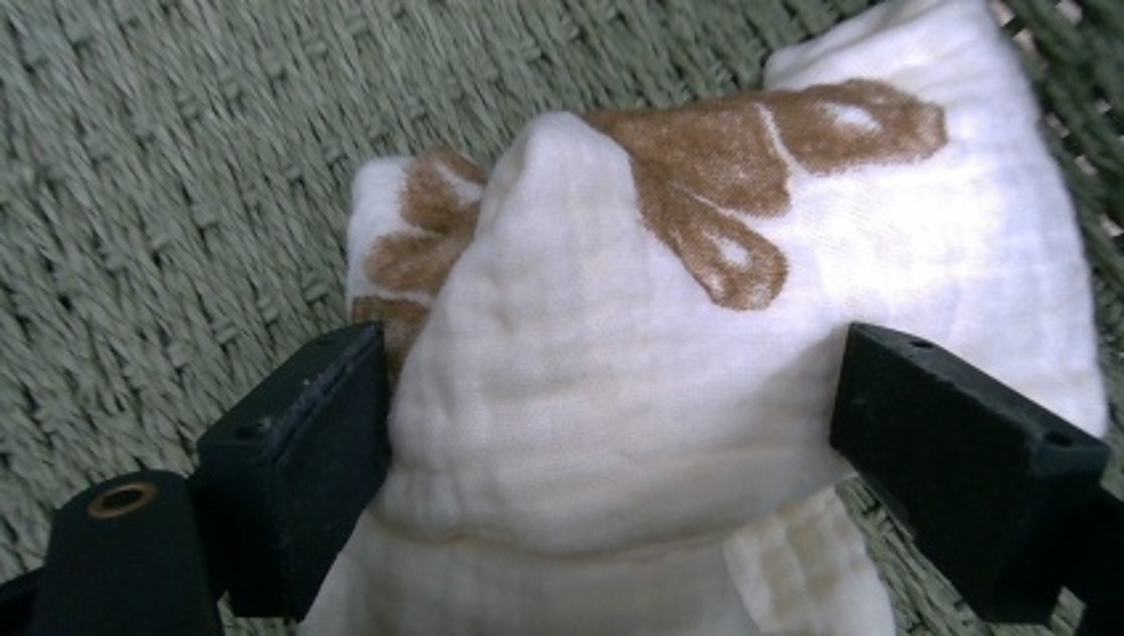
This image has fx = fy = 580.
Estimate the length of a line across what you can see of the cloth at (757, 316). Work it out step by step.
Actual size: about 13.3 cm
Opposite edges: (353, 316), (1090, 316)
Apparent size = 1090 - 353 = 737 px
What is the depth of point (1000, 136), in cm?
10.6
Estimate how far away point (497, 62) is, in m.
0.14
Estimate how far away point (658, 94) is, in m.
0.14
